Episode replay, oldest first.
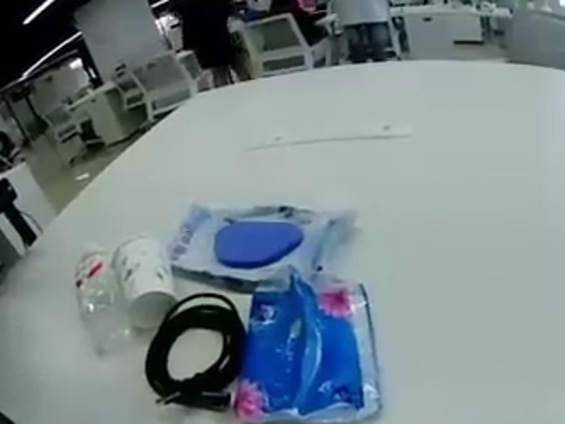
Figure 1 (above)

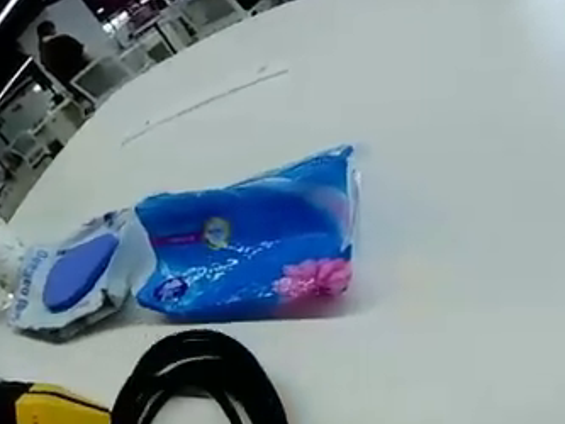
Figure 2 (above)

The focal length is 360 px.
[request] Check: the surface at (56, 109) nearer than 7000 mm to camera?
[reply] yes
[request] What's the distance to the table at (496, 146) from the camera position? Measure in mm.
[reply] 183 mm
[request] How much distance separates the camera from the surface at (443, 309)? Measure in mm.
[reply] 131 mm
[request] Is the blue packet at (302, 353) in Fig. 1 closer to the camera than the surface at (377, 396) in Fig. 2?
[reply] no
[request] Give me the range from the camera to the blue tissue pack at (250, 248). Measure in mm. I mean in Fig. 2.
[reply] 195 mm
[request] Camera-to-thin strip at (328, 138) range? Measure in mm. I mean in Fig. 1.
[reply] 621 mm
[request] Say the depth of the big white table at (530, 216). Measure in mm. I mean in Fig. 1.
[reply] 342 mm
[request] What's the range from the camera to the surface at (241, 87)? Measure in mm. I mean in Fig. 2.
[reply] 435 mm
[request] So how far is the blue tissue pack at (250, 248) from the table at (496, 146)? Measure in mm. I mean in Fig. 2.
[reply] 156 mm
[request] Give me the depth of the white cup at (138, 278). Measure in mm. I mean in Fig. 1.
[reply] 330 mm
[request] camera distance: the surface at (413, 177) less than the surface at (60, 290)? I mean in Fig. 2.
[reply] yes
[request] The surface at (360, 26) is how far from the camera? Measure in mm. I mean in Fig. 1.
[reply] 2539 mm
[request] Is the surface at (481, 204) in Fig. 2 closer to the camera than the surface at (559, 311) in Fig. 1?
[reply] yes
